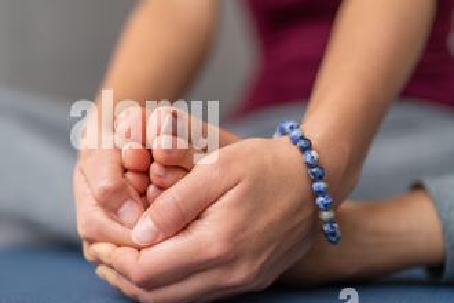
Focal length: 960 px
depth check: the spot at (292, 149) beyond the spot at (421, 200)?
a) Yes
b) No
b) No
Say the depth of the beaded bracelet at (314, 176).
a) 51.0 cm
b) 103.7 cm
a) 51.0 cm
Depth reading at the spot at (314, 208)?
a) 96.4 cm
b) 51.8 cm
b) 51.8 cm
Camera distance of the spot at (312, 216)?
a) 52.1 cm
b) 114.4 cm
c) 77.2 cm
a) 52.1 cm
